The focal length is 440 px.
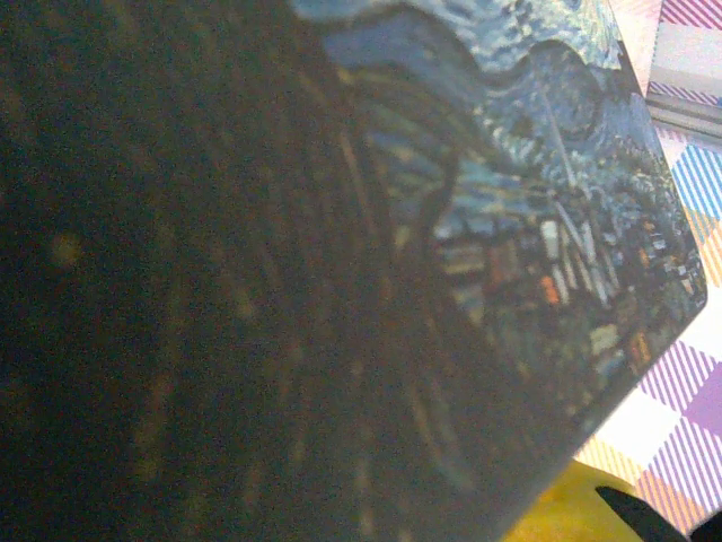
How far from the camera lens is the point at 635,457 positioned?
600 mm

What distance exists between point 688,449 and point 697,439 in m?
0.02

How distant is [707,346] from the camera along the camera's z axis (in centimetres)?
59.0

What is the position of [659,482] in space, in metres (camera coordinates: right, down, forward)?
(0.405, 0.279, 0.582)

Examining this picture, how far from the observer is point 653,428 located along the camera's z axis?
59.8 centimetres

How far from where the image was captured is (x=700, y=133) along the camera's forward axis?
24.92 inches

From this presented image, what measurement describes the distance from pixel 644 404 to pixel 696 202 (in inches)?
11.77

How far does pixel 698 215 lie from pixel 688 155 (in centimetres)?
9.4

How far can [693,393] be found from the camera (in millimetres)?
586

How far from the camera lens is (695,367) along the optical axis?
591 millimetres

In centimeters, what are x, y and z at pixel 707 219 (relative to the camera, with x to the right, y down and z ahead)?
(50.0, -7.5, 62.0)

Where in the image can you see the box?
(508, 169)

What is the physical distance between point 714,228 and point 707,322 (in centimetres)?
13.3

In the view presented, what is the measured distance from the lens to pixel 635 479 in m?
0.59

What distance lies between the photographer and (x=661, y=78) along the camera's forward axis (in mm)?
604
